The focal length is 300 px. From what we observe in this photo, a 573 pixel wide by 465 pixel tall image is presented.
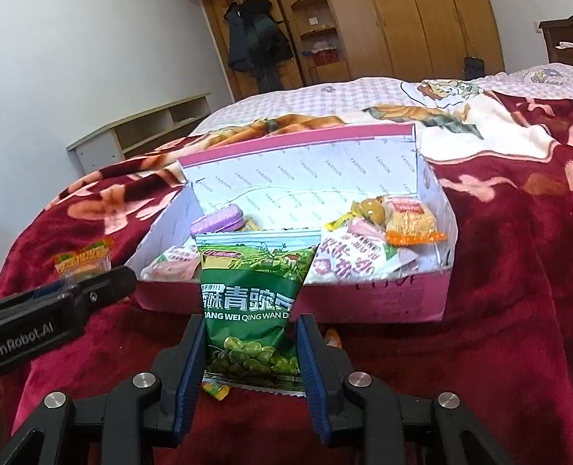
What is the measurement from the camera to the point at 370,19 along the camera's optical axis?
2.213 meters

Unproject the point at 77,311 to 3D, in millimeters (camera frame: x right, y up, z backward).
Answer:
(-86, -33, -101)

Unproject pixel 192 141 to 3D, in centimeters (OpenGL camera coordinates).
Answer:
(-26.8, 26.7, -82.1)

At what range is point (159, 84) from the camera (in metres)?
2.166

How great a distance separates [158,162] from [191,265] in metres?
0.439

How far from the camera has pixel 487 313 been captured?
173 millimetres

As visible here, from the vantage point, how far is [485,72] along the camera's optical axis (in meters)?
2.098

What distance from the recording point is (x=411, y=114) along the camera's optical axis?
0.647 meters

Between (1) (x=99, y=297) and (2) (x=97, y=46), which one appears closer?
(1) (x=99, y=297)

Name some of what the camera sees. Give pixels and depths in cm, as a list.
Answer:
- box (376, 303): 19.1 cm
- green pea packet (253, 307): 11.2 cm

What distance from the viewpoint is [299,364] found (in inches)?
3.99

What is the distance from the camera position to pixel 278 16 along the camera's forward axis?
107.33 inches

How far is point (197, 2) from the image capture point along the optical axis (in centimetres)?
275.4

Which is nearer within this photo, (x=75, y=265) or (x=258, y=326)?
(x=258, y=326)

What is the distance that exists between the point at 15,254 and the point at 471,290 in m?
0.596

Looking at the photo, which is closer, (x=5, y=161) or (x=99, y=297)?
(x=99, y=297)

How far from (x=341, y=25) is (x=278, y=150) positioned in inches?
108.70

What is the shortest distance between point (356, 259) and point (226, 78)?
366.0 cm
